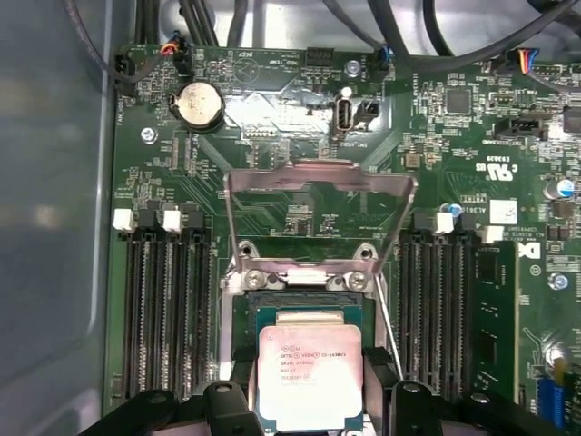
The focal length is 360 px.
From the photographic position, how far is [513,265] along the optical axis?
0.454 feet

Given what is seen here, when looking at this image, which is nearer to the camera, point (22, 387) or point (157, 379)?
point (22, 387)

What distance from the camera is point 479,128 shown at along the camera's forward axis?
0.17 meters

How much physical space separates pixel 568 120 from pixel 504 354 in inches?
4.74

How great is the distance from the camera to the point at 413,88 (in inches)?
6.83

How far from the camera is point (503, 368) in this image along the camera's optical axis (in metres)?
0.14

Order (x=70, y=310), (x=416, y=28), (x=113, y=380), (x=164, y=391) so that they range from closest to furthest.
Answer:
1. (x=164, y=391)
2. (x=70, y=310)
3. (x=113, y=380)
4. (x=416, y=28)

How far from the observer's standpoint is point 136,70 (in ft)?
0.55

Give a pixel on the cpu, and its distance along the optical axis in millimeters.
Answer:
[310, 378], 144 millimeters

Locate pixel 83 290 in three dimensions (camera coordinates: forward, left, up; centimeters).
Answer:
(15.0, 8.7, -2.9)

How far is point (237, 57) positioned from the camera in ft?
0.56

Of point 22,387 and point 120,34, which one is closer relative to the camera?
point 22,387

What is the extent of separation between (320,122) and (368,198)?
4.3 cm

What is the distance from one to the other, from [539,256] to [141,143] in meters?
0.20

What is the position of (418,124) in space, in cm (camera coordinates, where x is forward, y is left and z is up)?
(17.3, -6.2, 4.7)

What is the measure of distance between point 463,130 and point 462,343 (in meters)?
0.10

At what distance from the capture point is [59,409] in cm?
13.6

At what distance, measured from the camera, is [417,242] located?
0.544 ft
